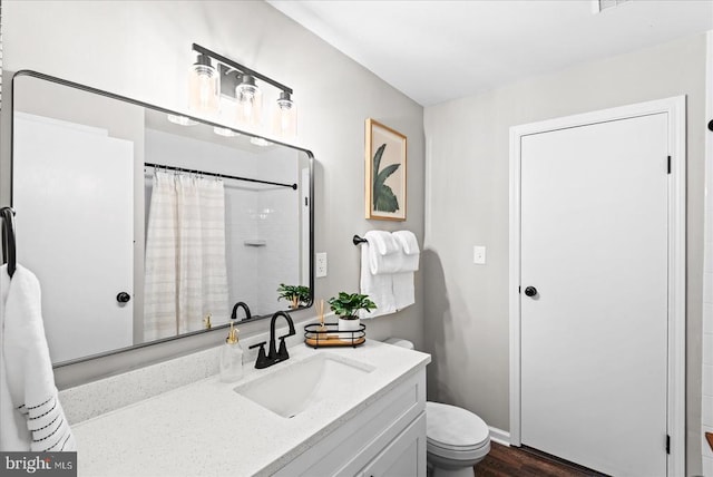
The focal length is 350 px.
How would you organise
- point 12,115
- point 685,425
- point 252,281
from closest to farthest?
point 12,115
point 252,281
point 685,425

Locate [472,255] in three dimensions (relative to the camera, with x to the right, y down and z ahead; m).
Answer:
(0.78, 0.12, 2.33)

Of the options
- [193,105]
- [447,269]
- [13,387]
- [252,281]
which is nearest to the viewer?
[13,387]

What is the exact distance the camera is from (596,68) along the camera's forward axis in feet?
6.28

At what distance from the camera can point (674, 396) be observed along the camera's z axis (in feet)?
5.62

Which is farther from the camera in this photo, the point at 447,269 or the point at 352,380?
the point at 447,269

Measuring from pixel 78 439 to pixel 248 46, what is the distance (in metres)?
1.37

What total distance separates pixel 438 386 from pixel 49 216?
2386 millimetres

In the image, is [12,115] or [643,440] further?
[643,440]

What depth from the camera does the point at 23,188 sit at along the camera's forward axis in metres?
0.85

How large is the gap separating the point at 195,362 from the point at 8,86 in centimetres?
91

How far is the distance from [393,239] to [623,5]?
143 centimetres

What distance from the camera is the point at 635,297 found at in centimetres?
181

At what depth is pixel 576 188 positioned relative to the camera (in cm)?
196

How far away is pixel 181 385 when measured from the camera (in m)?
1.14

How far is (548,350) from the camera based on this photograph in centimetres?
206

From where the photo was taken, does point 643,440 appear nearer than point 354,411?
No

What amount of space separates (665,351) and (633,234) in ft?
1.95

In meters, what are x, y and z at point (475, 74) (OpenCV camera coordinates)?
(0.70, -0.97, 2.06)

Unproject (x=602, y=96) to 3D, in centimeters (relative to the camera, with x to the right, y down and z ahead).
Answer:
(134, -77, 190)

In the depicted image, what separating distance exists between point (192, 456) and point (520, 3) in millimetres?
1932

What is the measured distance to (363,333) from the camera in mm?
1577

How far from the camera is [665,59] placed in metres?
1.73
